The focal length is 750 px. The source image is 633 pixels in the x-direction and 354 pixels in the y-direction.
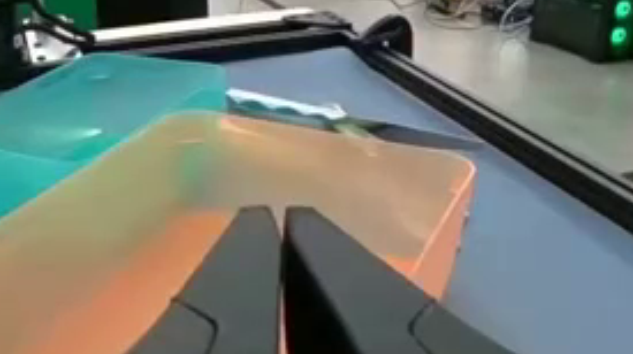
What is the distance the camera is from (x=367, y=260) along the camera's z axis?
3.44 inches

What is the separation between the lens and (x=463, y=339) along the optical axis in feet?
0.23

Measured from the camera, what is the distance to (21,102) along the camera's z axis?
0.52 m

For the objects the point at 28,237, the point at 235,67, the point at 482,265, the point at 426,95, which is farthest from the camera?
the point at 235,67

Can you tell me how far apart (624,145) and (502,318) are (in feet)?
8.35

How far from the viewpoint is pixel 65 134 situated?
538 millimetres

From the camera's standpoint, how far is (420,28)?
4188 mm

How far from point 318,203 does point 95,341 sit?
16.0cm

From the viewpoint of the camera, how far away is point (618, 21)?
3.57 meters

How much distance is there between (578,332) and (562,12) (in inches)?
143.04

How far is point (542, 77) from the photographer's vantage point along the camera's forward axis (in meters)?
3.42

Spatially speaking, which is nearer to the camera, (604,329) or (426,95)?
(604,329)

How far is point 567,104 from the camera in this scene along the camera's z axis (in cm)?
311.9

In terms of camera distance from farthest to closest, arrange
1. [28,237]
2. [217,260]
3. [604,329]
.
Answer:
1. [604,329]
2. [28,237]
3. [217,260]

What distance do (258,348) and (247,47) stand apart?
0.74 metres

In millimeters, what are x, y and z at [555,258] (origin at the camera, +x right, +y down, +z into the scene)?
(130, 44, 442)

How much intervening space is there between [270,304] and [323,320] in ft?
0.03

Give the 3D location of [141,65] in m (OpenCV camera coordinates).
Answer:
(-0.137, -0.087, 0.564)

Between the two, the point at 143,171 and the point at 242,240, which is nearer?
the point at 242,240

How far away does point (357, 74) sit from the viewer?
0.74 meters

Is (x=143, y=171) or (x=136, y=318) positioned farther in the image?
(x=143, y=171)

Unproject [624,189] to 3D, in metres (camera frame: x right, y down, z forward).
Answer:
(0.189, 0.007, 0.500)

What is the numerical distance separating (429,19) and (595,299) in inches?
160.61
